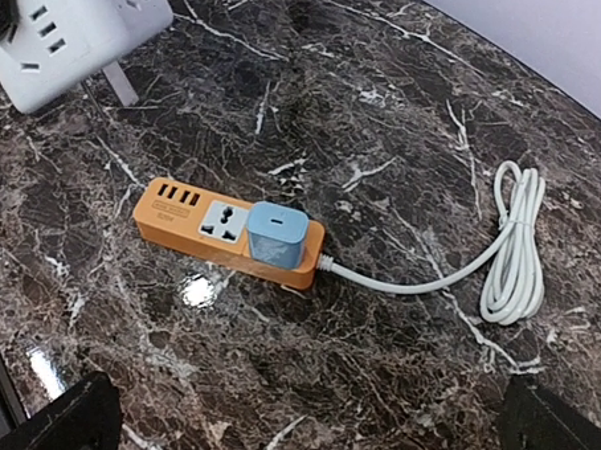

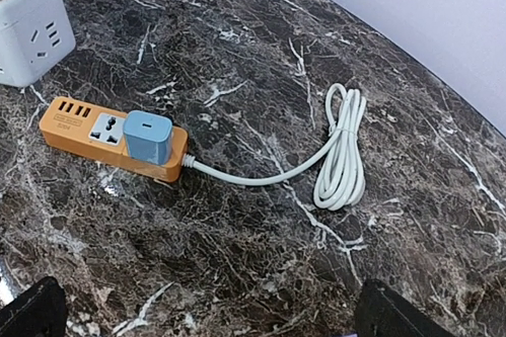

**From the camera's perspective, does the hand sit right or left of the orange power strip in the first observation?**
right

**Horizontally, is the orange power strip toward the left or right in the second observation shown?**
left

